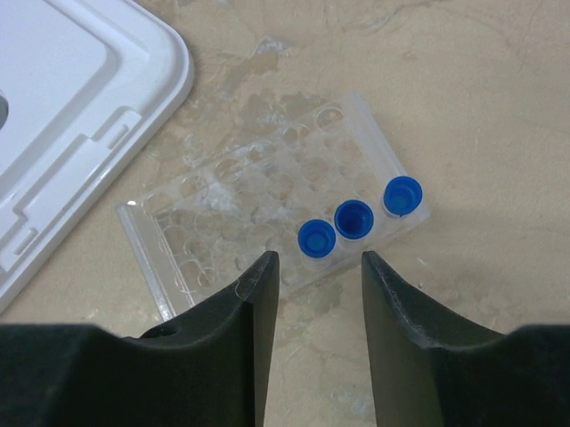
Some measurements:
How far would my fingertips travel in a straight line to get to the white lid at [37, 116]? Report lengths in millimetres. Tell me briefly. roughly 187 millimeters
